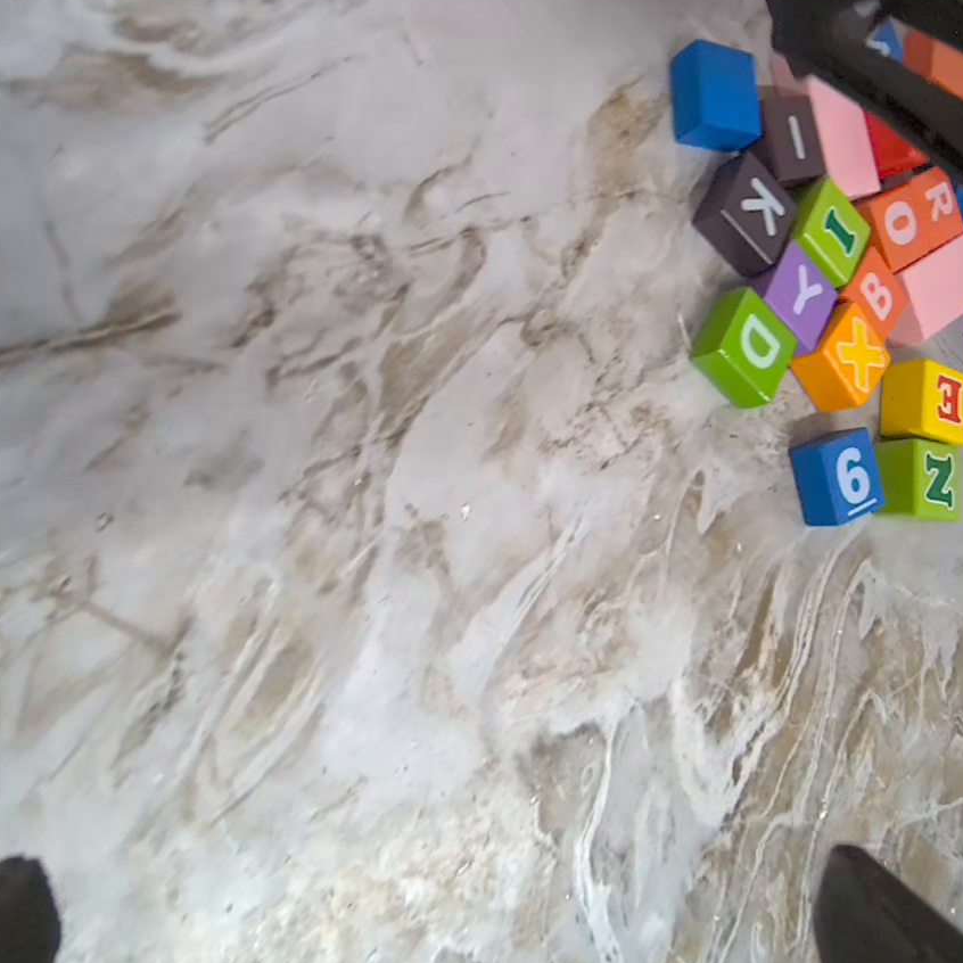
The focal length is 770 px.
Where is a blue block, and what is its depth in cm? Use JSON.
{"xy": [716, 72], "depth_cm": 27.3}
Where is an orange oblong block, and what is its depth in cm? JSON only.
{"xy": [838, 370], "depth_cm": 28.7}
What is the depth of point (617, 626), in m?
0.257
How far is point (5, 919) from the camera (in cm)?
8.6
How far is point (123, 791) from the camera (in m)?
0.189
